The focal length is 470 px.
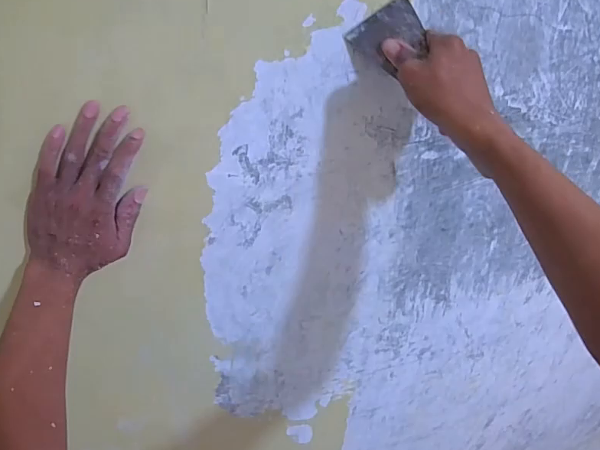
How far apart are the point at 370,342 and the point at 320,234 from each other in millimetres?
220

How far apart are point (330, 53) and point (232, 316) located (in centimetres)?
31.3

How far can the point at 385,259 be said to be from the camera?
0.570 m

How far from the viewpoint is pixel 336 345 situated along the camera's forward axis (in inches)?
24.67

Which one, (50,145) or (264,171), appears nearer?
(50,145)

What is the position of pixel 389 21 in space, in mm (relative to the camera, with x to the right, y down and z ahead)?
(81, -187, 397)

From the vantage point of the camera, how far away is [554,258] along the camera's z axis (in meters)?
0.313

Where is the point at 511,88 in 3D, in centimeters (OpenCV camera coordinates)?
(24.5, -16.2, 49.3)

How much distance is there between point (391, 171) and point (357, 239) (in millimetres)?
90

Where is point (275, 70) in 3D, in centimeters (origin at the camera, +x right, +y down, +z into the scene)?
(-2.2, -13.7, 40.3)

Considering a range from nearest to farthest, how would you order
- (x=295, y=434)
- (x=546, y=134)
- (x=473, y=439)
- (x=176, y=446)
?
1. (x=546, y=134)
2. (x=176, y=446)
3. (x=295, y=434)
4. (x=473, y=439)

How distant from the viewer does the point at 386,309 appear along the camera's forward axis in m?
0.620

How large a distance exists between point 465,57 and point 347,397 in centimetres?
54.3

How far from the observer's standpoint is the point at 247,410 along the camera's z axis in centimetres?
64.3

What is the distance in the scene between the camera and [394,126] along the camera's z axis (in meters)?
0.471

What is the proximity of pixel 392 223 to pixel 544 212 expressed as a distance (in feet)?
0.799

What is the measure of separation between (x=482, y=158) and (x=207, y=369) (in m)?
0.420

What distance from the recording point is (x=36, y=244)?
382mm

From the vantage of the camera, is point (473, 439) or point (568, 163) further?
point (473, 439)

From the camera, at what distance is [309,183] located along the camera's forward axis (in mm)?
477

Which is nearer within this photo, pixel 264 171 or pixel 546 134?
pixel 264 171

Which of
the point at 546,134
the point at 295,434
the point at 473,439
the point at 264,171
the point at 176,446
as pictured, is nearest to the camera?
the point at 264,171

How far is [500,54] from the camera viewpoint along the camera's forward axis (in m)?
0.463
